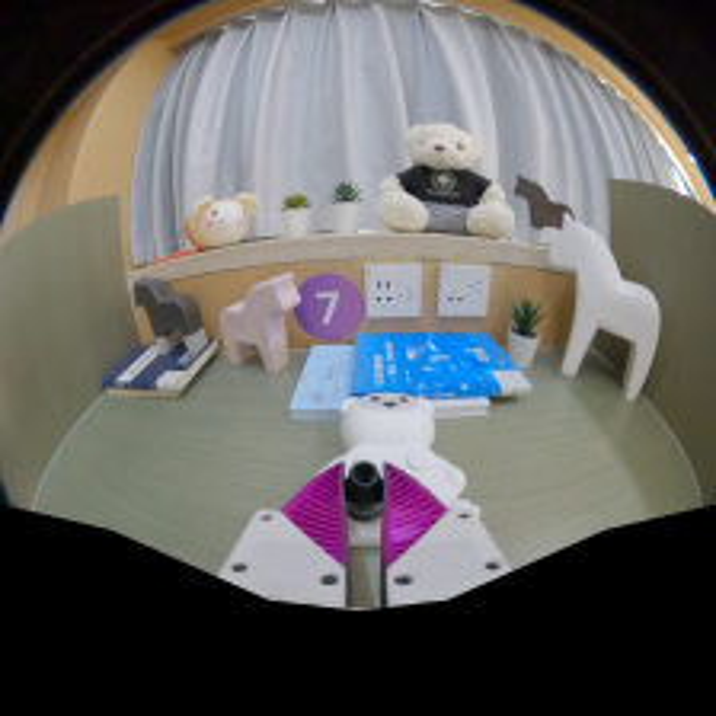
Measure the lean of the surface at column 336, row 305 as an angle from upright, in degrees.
4
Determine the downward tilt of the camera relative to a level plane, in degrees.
28
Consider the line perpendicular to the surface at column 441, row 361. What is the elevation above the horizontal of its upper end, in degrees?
89
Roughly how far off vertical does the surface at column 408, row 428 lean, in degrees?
48
